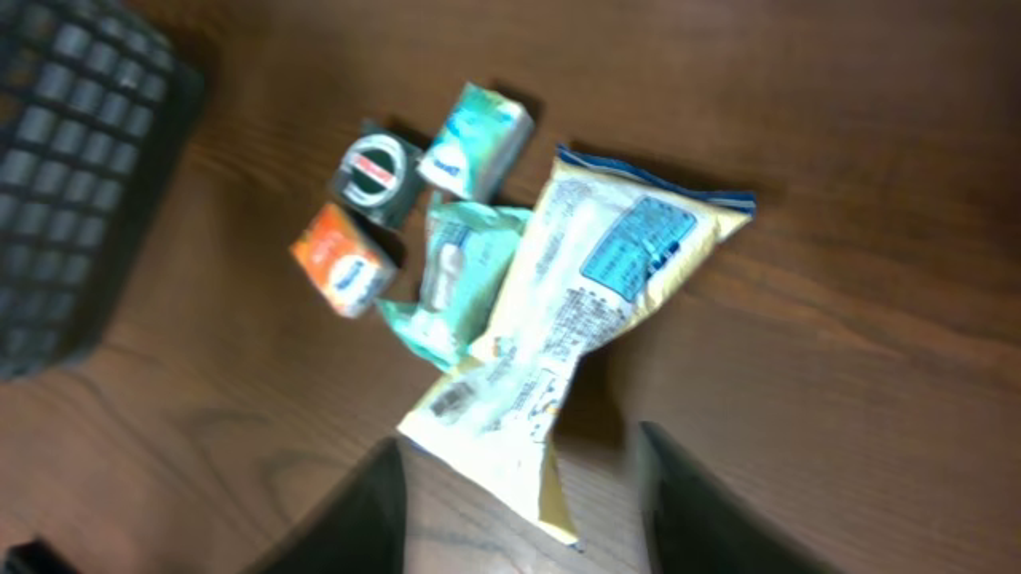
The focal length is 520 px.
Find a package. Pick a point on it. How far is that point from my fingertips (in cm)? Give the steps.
Where the fingertips would meet: at (504, 474), depth ≈ 9.5 cm
Package: at (487, 128), depth ≈ 34.5 cm
Forward = object depth - fingertip depth = 34.5 - 9.5 = 25.0 cm
Right of the fingertips ≈ -1.2 cm
Down from the fingertips ≈ -13.9 cm
Straight-line distance = √(forward² + right² + down²) = √(25.0² + (-1.2)² + (-13.9)²) = 28.6 cm
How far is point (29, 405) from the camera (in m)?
0.53
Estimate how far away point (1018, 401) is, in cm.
24.7
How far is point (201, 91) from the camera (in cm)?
51.2
